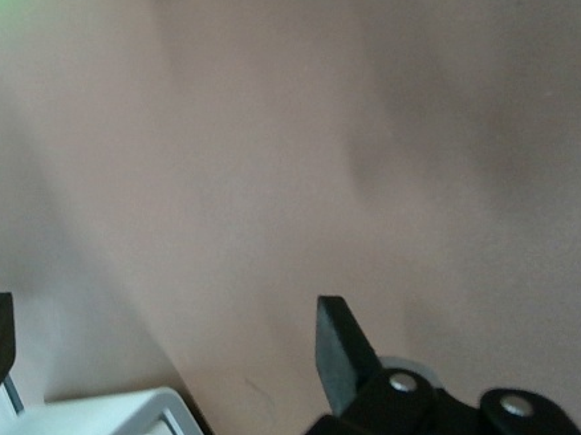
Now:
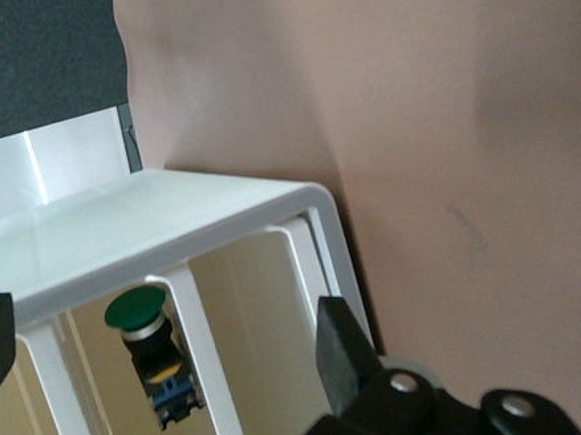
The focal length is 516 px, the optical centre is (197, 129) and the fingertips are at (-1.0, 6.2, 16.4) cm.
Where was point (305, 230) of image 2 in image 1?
[166, 430]
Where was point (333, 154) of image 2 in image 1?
[170, 359]
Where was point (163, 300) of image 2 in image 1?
out of view
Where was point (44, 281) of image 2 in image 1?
out of view
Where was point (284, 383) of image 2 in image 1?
out of view
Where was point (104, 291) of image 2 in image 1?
out of view
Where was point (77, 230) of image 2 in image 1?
out of view
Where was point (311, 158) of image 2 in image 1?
[157, 365]
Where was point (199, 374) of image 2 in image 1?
out of view
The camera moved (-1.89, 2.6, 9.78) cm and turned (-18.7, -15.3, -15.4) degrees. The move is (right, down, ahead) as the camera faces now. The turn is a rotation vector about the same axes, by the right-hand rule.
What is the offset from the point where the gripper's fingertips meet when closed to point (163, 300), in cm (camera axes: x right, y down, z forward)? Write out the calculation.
Match in image 1: out of view, so can't triangulate
Depth by eye ≈ 30.8 cm
Right of the camera = (x − centre x) × depth ÷ focal length = (163 − 197) × 30.8 ÷ 516 = -2.0 cm
Down from the camera = (y − centre y) × depth ÷ focal length = (300 − 129) × 30.8 ÷ 516 = 10.2 cm
From the fingertips = (right, down, depth) − fingertips = (-2.0, 10.2, 30.8) − (-1.0, 6.2, 16.4) = (-1.0, 4.0, 14.4) cm
Between the fingers? no
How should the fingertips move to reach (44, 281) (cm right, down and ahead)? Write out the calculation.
Match in image 1: out of view, so can't triangulate
Depth by eye ≈ 22.7 cm
Right of the camera = (x − centre x) × depth ÷ focal length = (44 − 197) × 22.7 ÷ 516 = -6.7 cm
Down from the camera = (y − centre y) × depth ÷ focal length = (281 − 129) × 22.7 ÷ 516 = 6.7 cm
From the fingertips = (right, down, depth) − fingertips = (-6.7, 6.7, 22.7) − (-1.0, 6.2, 16.4) = (-5.7, 0.5, 6.3) cm
Between the fingers? no
